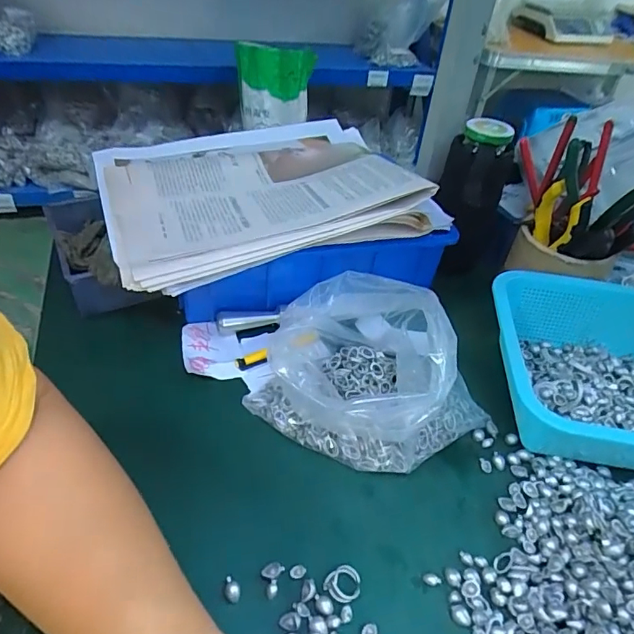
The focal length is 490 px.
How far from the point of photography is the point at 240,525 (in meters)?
0.34

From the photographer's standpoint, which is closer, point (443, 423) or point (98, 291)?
point (443, 423)

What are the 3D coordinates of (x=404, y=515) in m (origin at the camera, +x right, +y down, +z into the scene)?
(0.063, 0.144, 0.353)

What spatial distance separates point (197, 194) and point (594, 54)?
174.2 cm

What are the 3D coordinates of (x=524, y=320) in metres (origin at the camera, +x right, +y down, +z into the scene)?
(0.203, 0.003, 0.477)

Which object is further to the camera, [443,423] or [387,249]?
[387,249]

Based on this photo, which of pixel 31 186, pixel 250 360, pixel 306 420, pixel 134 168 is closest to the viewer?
pixel 306 420

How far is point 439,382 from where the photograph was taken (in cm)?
32.8

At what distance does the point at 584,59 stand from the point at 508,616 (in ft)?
6.15

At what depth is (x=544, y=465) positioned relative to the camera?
0.39 m

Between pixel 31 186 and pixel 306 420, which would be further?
pixel 31 186

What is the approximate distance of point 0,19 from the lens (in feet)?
7.19

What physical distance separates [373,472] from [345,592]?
89 mm

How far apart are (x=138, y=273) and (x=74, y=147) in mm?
2091

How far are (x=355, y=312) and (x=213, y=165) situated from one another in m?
0.25

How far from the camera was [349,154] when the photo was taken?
53.4 cm

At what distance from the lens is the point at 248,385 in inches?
17.06

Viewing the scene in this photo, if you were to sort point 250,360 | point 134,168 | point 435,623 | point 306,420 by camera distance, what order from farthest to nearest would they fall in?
point 134,168 → point 250,360 → point 306,420 → point 435,623

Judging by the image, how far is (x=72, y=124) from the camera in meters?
2.17

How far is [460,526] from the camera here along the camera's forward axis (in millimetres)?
351

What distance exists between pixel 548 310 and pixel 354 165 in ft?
0.80

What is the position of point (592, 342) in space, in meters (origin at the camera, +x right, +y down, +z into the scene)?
(0.275, 0.025, 0.487)

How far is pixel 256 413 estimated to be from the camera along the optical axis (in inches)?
16.08
